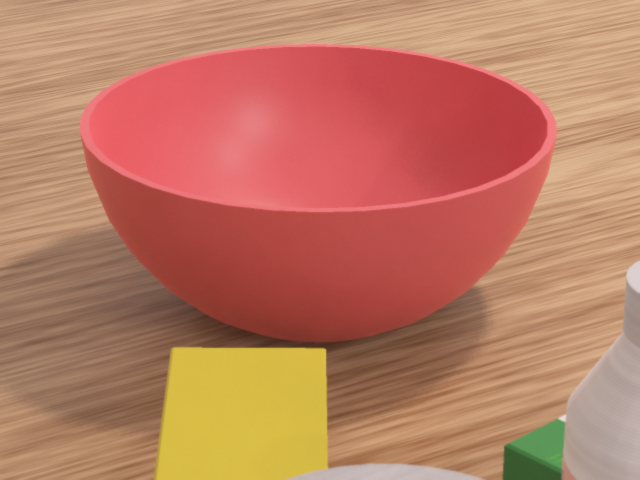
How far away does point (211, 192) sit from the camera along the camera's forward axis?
0.759 meters

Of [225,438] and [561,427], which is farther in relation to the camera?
[561,427]

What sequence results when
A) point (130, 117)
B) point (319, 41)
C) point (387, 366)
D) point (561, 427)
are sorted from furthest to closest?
point (319, 41) > point (130, 117) > point (387, 366) > point (561, 427)

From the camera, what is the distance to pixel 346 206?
0.768 metres

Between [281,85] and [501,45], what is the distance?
0.235m

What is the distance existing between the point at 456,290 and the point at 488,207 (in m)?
0.038

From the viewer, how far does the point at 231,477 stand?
529 mm

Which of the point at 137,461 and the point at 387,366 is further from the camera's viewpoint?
the point at 387,366

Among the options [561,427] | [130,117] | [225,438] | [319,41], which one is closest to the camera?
[225,438]

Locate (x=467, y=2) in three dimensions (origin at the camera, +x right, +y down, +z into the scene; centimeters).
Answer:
(7.4, -11.9, 104.5)

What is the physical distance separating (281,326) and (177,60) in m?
0.132

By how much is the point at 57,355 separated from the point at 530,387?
0.155 meters

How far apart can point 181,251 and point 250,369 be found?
0.080 m

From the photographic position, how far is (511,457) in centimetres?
57.9

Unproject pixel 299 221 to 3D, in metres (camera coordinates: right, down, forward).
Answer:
(-0.006, -0.006, 0.630)

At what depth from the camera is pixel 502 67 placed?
3.130ft

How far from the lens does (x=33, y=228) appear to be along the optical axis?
78.1 cm

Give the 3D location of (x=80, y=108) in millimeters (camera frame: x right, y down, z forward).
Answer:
(-103, -57, 900)

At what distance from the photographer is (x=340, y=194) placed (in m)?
0.770

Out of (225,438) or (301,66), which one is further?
(301,66)

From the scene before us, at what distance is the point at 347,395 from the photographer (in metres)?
0.661

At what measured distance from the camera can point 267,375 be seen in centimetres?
58.0

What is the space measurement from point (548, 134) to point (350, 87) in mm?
108
